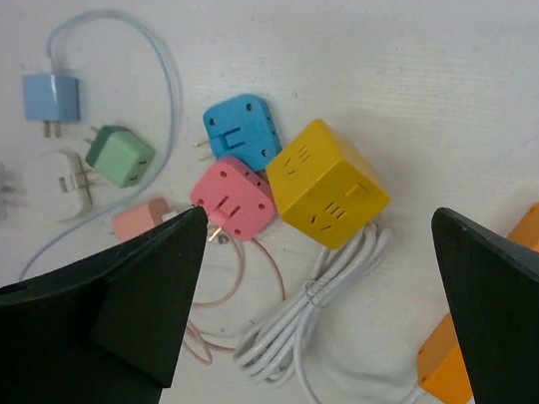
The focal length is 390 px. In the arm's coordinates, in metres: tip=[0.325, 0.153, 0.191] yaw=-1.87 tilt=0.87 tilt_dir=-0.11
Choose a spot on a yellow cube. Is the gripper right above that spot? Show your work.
Yellow cube: pixel (328, 194)
Where the gripper would land: (357, 194)
Gap right in the picture ≈ -0.017 m
Gap up in the picture ≈ 0.001 m
Picture right, in the arm's axes = (cos(yaw), sin(yaw)) = (cos(-1.87), sin(-1.87)) = (-0.295, -0.956)
Picture up, in the arm's axes = (-sin(yaw), cos(yaw)) = (0.956, -0.295)
Move = gap right · picture right + gap up · picture up = -0.017 · (-0.295, -0.956) + 0.001 · (0.956, -0.295) = (0.006, 0.016) m
Target = tip + move = (0.325, 0.153) + (0.006, 0.016) = (0.331, 0.169) m
Distance to move = √(0.006² + 0.016²) = 0.017 m
Lined up (within 0.02 m)? 0.017 < 0.02, so yes
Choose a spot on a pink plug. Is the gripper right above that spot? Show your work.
Pink plug: pixel (236, 199)
Where the gripper would land: (357, 194)
Gap right in the picture ≈ -0.104 m
Gap up in the picture ≈ -0.009 m
Picture right, in the arm's axes = (cos(yaw), sin(yaw)) = (cos(-1.87), sin(-1.87)) = (-0.295, -0.956)
Picture up, in the arm's axes = (-sin(yaw), cos(yaw)) = (0.956, -0.295)
Move = gap right · picture right + gap up · picture up = -0.104 · (-0.295, -0.956) + (-0.009) · (0.956, -0.295) = (0.022, 0.102) m
Target = tip + move = (0.325, 0.153) + (0.022, 0.102) = (0.347, 0.255) m
Distance to move = √(0.022² + 0.102²) = 0.104 m
Lined up (within 0.02 m)? 0.104 ≥ 0.02, so no
